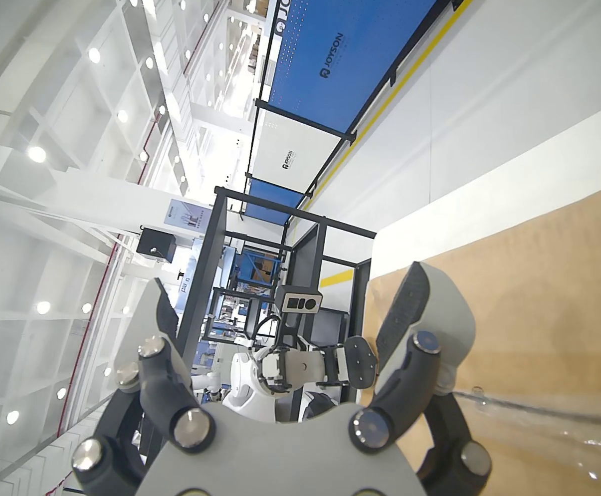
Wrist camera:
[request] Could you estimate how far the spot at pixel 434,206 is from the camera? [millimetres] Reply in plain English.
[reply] The spot at pixel 434,206 sits 483 mm from the camera.
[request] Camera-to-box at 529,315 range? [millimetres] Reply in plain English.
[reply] The box at 529,315 sits 138 mm from the camera.
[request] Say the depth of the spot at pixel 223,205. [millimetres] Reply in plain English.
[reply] From the lens, the spot at pixel 223,205 is about 689 mm away.
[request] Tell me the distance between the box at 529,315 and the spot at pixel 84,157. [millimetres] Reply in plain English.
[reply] Measured in 3D, the distance from the box at 529,315 to the spot at pixel 84,157 is 5119 mm.
